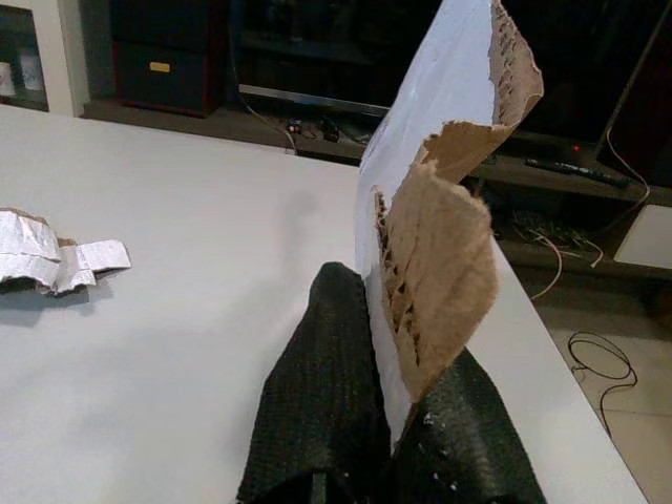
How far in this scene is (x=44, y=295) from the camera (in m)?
0.27

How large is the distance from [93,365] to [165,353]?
3.6 centimetres

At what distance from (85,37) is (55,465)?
116.1 cm

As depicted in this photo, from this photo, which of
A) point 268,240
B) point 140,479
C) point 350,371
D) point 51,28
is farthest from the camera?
point 51,28

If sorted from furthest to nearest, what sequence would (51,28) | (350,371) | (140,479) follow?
(51,28) → (140,479) → (350,371)

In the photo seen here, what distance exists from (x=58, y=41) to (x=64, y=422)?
1.07 metres

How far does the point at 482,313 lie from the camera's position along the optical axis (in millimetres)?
57

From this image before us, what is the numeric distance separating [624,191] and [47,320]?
4.442ft

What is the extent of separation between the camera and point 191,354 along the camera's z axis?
0.25 metres

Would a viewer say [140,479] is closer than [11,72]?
Yes

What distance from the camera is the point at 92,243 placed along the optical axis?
31.7cm

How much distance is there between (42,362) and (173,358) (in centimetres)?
6.6

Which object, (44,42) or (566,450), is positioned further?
(44,42)

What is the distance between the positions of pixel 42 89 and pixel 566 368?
129.8 centimetres

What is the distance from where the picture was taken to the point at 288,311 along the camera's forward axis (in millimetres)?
295

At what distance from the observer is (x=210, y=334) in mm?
263

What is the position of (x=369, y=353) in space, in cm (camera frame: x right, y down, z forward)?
(0.5, 1.6, 6.6)

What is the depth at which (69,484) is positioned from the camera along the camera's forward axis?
174 millimetres

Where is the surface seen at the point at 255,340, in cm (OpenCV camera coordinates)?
(-5.1, 5.8, 26.5)

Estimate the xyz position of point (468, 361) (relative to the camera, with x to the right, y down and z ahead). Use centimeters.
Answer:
(2.1, 1.8, 6.7)

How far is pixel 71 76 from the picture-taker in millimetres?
1006

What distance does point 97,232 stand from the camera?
343 millimetres
